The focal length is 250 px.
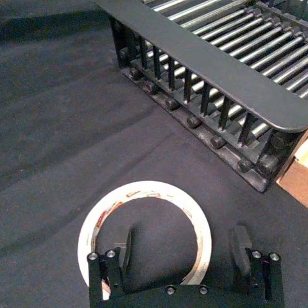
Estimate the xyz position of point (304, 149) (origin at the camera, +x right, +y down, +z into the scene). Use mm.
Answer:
(108, -3, 174)

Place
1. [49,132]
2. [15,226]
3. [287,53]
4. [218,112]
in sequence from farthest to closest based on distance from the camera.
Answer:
[287,53], [49,132], [218,112], [15,226]

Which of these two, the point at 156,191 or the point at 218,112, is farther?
the point at 218,112

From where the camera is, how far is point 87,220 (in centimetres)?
19.0

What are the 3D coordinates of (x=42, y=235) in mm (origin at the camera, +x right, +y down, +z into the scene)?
(-84, 61, 194)

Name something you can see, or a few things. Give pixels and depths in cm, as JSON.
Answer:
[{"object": "white tape", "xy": [146, 193], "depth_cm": 20.4}, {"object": "black box", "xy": [222, 72], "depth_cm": 16.0}]

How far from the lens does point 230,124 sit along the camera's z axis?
0.228m

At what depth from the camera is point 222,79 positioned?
15.6 centimetres

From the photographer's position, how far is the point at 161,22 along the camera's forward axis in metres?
0.202

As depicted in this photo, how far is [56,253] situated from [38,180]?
0.069 metres

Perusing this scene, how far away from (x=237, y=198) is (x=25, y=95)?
0.253 meters

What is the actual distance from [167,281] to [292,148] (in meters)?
0.120

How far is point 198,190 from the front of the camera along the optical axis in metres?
0.206

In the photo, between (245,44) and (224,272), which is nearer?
(224,272)

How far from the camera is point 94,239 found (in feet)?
0.610

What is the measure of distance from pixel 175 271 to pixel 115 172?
0.095 m

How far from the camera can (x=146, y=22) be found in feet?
0.667

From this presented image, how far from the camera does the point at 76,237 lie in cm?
19.1
